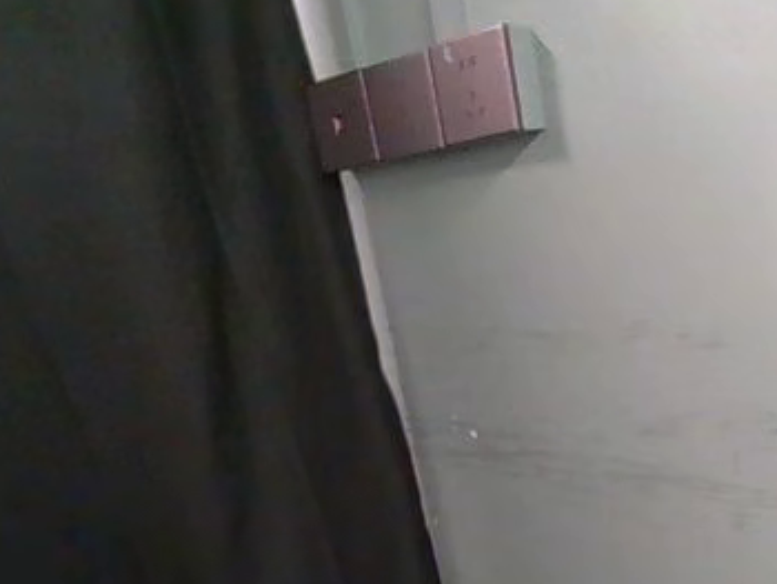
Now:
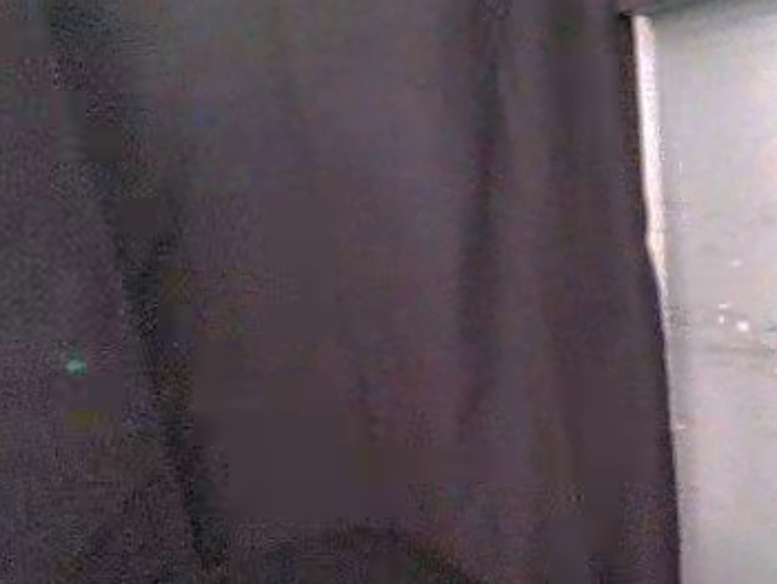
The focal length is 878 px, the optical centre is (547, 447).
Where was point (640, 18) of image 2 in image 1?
[347, 177]
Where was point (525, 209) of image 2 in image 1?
[263, 350]
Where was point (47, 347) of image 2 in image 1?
out of view
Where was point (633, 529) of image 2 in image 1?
out of view
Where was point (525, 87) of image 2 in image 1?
[247, 241]
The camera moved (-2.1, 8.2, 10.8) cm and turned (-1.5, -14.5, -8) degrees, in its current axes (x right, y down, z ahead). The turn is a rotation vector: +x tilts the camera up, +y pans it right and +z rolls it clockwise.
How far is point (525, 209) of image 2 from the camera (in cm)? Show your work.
Match in image 1: (263, 350)
Lens distortion: small
With the camera's turn undone = (263, 350) rotated by (1.5, 14.5, 8) degrees = (510, 310)
Shift in y = 310 - 209 = 101 px
Pixels from centre = 310 - 447 = -137 px
Depth = (focal length × move down - pixels from centre × move ahead) / shift = (878 × 8.2 - (-137) × 10.8) / 101 = (7199.6 - (-1479.6)) / 101 = 8679.2 / 101 = 85.9 cm
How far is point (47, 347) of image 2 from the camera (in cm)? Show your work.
Match in image 1: out of view, so can't triangulate
Depth by eye ≈ 74.0 cm
